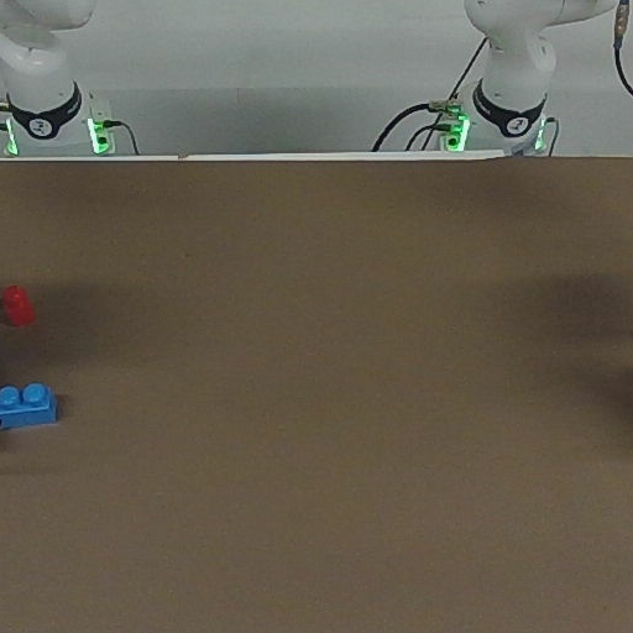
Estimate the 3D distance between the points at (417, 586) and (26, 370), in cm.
56.6
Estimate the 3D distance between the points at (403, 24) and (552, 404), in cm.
111.0
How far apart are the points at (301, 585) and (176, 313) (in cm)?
41.0
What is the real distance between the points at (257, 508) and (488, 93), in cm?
81.8
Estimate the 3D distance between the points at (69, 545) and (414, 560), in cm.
39.8
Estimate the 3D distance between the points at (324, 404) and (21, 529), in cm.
39.6
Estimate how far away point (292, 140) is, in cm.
204.2
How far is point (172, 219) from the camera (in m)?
1.169
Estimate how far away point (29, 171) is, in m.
1.222
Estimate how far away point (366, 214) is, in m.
1.179
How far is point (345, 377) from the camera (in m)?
1.012
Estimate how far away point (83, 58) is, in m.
1.807
